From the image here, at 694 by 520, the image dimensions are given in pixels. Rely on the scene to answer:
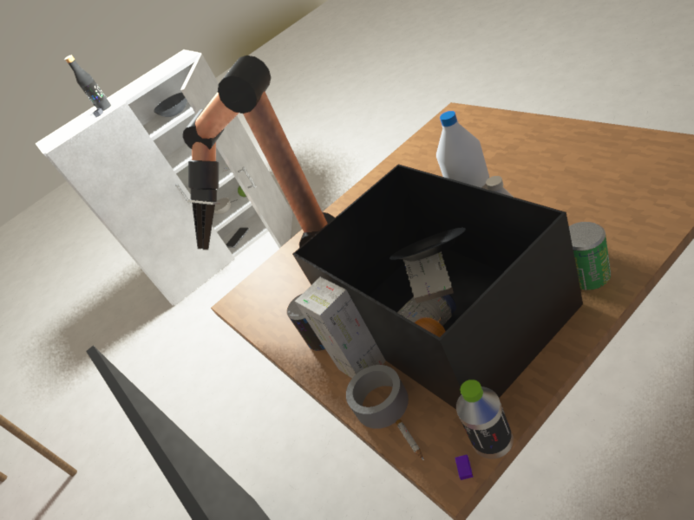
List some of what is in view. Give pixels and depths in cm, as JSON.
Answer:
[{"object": "box", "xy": [339, 327], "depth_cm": 98.9}, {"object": "pen", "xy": [409, 438], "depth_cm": 94.5}, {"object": "block", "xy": [463, 467], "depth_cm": 87.0}]

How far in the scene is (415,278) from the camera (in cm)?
105.5

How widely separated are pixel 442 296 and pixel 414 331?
0.23 meters

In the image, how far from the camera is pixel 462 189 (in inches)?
41.56

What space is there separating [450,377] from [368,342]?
8.62 inches

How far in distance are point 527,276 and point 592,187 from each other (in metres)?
0.47

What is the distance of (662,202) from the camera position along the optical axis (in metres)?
1.12

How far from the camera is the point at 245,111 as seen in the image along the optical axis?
1.00 meters

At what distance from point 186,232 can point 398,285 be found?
65.37 inches

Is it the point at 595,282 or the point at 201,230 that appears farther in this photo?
the point at 201,230

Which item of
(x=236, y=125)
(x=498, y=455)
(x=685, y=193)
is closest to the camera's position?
(x=498, y=455)

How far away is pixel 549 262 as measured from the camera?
0.91 m

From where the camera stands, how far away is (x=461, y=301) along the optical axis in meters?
1.13

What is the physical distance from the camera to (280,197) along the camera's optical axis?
9.286 feet

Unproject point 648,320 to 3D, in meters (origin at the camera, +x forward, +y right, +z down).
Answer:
(1.705, 0.912, 0.182)

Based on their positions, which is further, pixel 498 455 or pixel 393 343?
pixel 393 343

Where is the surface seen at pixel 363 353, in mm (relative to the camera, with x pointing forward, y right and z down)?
(1048, 30, 173)

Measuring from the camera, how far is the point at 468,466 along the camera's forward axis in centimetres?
86.8
